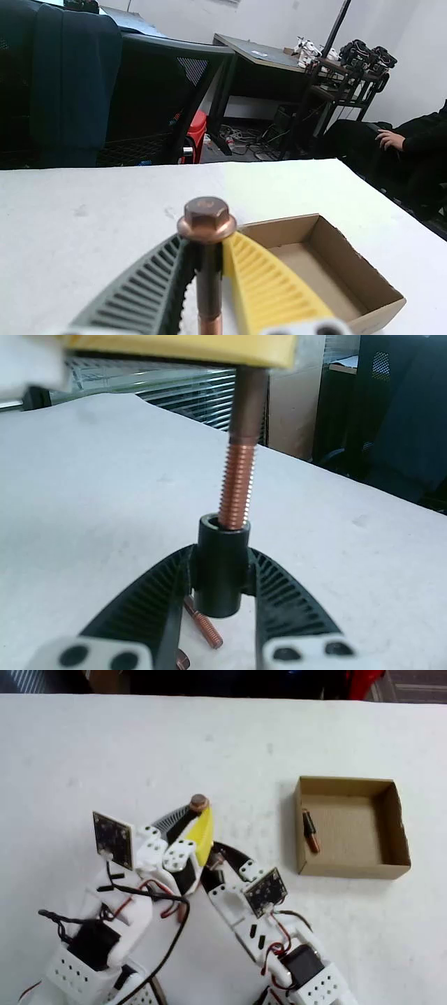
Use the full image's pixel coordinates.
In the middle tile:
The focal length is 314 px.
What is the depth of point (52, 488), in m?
0.40
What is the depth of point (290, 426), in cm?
157.9
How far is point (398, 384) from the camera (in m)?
0.50
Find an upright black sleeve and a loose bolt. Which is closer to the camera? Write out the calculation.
Upright black sleeve: pixel (220, 572), depth ~ 12.0 cm
Loose bolt: pixel (203, 624), depth ~ 23.4 cm
Depths: 12.0 < 23.4
Closer to the camera: upright black sleeve
